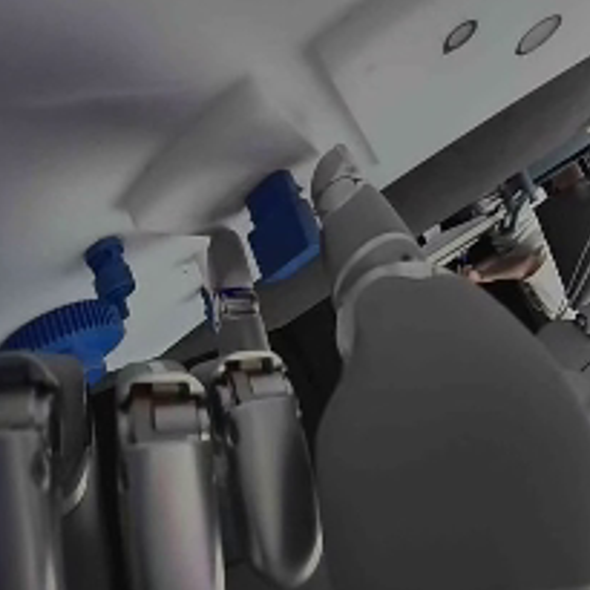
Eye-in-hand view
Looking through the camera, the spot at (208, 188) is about 4.9 in away.
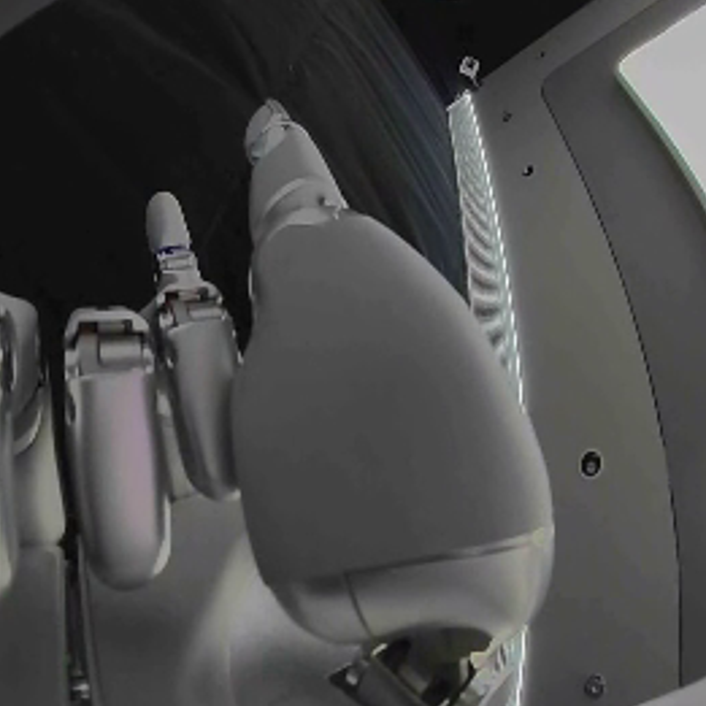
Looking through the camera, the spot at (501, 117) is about 93.5 in away.
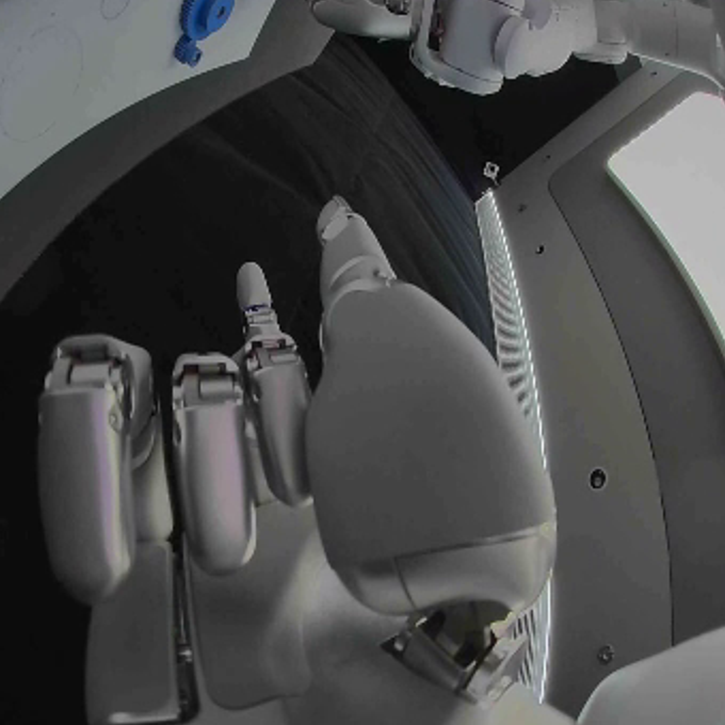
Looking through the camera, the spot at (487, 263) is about 92.3 in away.
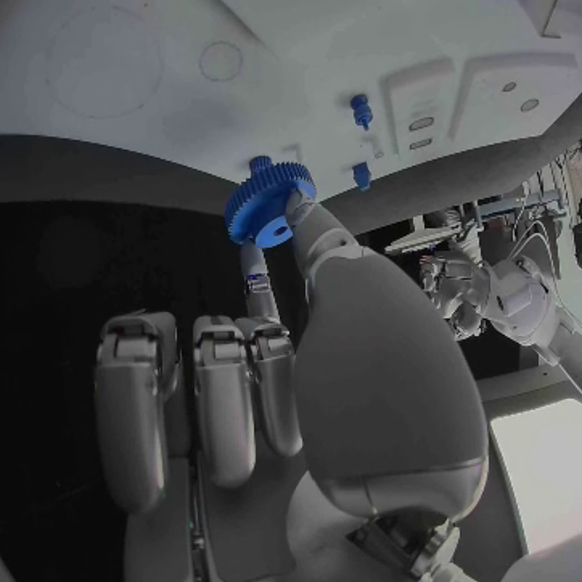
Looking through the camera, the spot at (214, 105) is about 4.6 in away.
